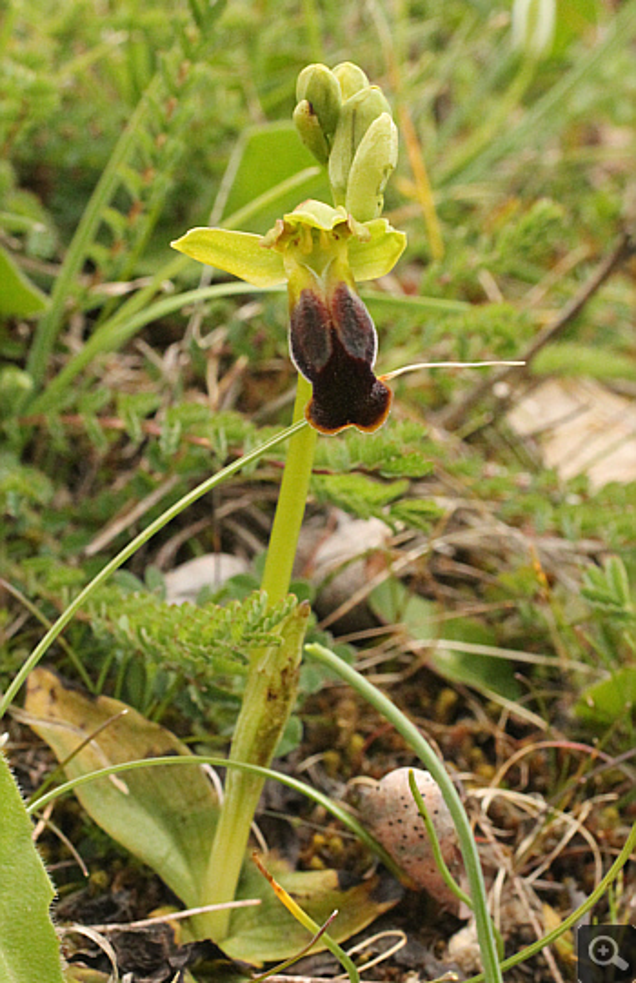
The small stone at 411,829: how much farther than the orchid plant at 318,397, in cm?
=> 3 cm
Where along the depth axis is the spot at 9,493, counting from the camera, in cm?
=> 23 cm
I'd like the distance from the camera to the green stem at 262,685. (in cm)
=> 20 cm
